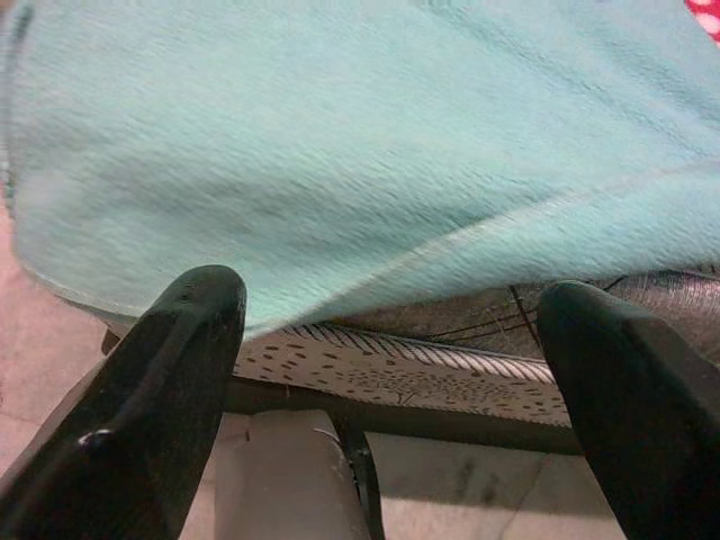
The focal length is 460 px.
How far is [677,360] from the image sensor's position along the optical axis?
2.60 inches

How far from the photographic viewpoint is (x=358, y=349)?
19.7 centimetres

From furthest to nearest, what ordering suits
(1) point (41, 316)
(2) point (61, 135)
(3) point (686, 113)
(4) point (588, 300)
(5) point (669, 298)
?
(1) point (41, 316), (3) point (686, 113), (5) point (669, 298), (2) point (61, 135), (4) point (588, 300)

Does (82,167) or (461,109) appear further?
(461,109)

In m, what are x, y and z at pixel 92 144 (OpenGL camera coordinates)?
(-0.079, 0.036, -0.131)

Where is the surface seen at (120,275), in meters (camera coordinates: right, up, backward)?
(-0.076, -0.001, -0.142)

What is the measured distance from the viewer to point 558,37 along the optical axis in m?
0.207

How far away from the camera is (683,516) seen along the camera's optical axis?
61mm

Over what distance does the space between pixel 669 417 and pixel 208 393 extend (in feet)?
0.230

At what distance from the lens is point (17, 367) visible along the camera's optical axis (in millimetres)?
500

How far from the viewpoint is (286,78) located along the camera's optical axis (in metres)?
0.153

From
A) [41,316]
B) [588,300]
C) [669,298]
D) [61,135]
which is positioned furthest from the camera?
[41,316]

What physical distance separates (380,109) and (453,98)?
31 mm

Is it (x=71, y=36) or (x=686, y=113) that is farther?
(x=686, y=113)

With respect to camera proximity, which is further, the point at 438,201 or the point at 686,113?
the point at 686,113

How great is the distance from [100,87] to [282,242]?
72mm

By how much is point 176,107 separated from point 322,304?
75 mm

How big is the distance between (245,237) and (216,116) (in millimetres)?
38

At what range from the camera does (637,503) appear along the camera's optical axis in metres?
0.069

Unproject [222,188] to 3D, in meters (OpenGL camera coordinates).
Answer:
(-0.042, 0.024, -0.133)

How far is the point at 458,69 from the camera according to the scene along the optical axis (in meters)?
0.178

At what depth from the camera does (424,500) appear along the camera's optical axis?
53.1 centimetres
